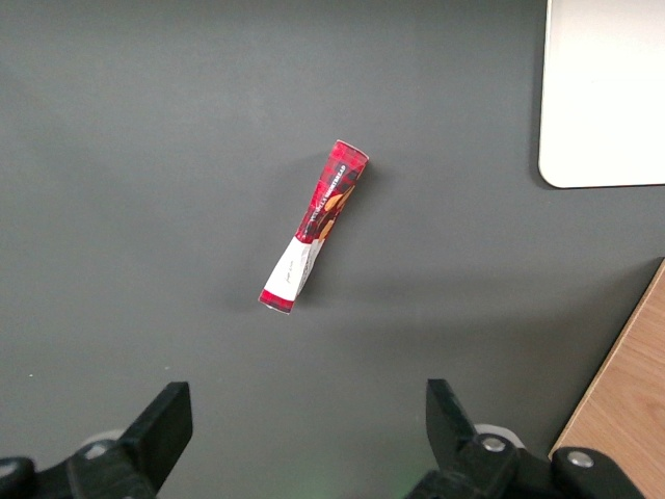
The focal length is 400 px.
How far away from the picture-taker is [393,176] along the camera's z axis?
1.798 feet

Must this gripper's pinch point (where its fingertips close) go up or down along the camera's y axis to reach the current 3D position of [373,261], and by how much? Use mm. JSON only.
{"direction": "up", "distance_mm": 43}

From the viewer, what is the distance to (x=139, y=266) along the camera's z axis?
0.576m

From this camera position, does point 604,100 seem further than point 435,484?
Yes

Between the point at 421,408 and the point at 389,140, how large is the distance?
39.8 cm

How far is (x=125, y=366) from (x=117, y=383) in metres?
0.031

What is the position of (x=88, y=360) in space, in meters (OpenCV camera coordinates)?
(-0.372, 0.159, 0.604)

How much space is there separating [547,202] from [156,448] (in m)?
0.568

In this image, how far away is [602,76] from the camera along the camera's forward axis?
518mm

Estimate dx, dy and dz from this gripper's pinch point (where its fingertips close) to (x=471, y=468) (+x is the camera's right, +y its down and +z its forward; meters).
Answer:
(0.044, -0.003, -0.070)

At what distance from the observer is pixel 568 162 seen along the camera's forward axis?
1.768 ft

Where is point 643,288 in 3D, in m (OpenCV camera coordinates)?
(0.442, 0.048, 0.575)

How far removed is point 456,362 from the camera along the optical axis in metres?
0.599

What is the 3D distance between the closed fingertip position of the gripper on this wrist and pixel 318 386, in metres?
0.468

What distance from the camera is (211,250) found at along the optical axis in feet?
1.871

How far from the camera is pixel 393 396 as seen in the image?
61.0cm

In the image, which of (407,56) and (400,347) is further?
(400,347)

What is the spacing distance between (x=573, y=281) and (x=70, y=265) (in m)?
0.722

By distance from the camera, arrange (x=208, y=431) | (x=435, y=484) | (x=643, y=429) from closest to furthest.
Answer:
(x=435, y=484), (x=643, y=429), (x=208, y=431)

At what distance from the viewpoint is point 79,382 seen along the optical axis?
0.611 m

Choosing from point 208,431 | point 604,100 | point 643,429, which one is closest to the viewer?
point 643,429

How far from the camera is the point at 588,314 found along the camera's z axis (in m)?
0.583

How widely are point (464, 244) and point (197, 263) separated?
379mm

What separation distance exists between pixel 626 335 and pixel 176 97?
0.702m

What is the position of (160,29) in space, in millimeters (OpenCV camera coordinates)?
(-225, -290, 515)

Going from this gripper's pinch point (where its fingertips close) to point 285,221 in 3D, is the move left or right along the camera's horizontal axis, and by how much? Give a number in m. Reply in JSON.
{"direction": "left", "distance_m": 0.058}

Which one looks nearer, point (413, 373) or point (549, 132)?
point (549, 132)
